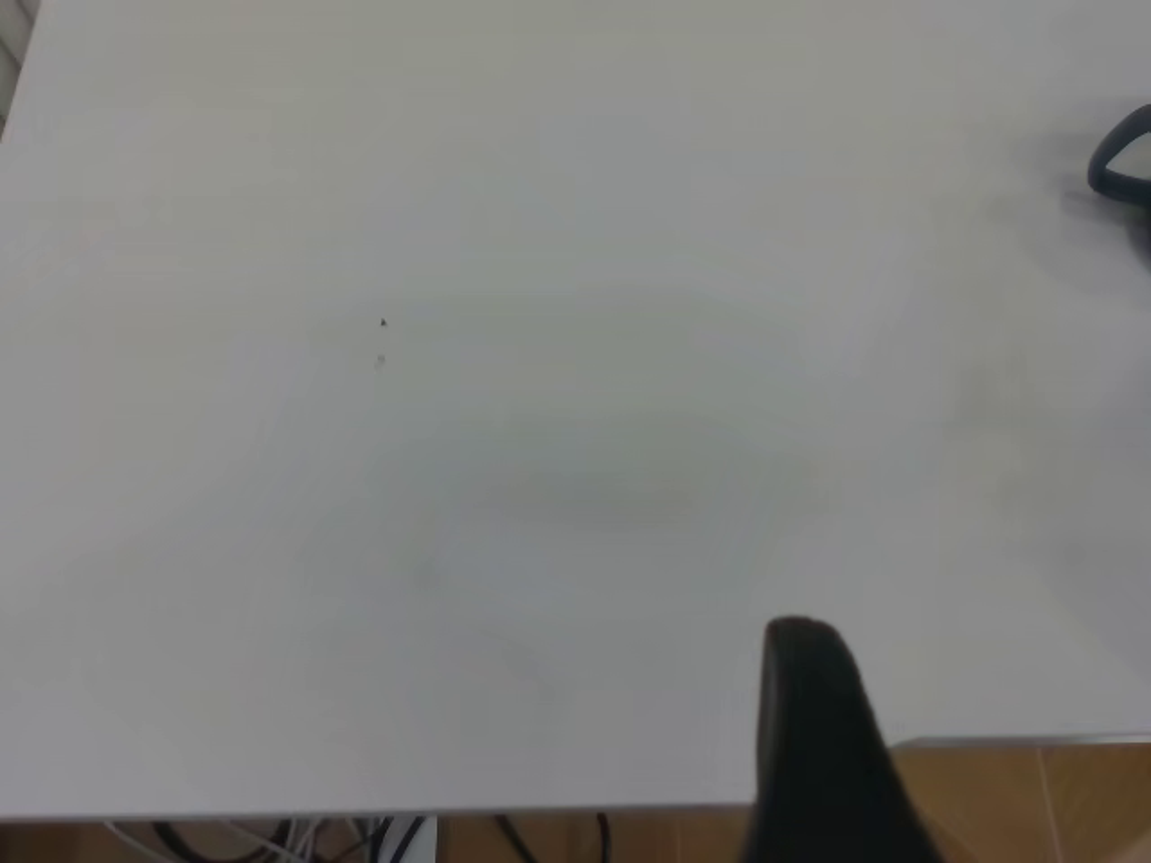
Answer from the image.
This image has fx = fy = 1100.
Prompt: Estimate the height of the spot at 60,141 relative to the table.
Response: 0.0 centimeters.

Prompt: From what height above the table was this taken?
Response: 46.4 centimeters.

